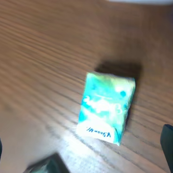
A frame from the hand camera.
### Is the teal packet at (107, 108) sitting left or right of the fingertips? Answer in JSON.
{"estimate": "right"}

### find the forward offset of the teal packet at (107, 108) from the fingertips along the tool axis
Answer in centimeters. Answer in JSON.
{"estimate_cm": 6.8}

